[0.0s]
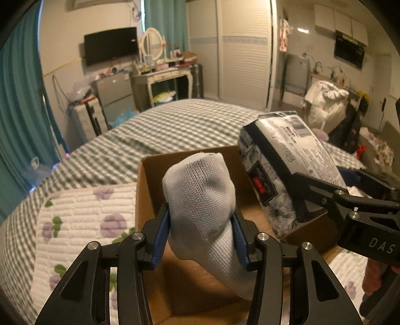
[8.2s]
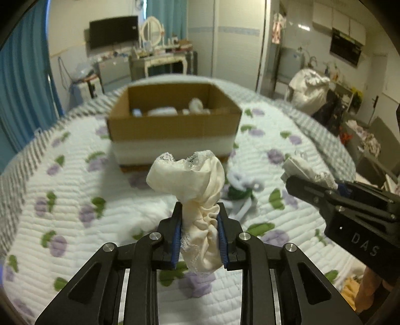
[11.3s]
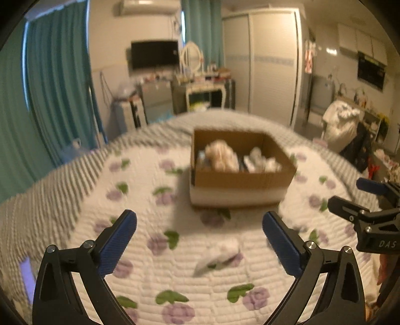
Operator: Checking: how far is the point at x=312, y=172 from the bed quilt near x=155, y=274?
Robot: 501 millimeters
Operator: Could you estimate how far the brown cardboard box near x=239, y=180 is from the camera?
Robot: 259 millimeters
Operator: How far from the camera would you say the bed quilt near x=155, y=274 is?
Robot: 207 millimeters
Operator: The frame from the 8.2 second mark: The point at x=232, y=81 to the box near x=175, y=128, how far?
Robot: 2322 millimeters
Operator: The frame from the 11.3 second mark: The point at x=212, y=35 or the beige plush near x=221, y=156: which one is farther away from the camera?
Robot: The point at x=212, y=35
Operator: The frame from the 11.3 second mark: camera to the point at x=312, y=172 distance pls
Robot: 390 millimeters
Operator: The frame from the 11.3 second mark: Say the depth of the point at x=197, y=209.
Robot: 313 millimeters
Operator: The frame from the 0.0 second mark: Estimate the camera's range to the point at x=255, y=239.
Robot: 73 millimeters
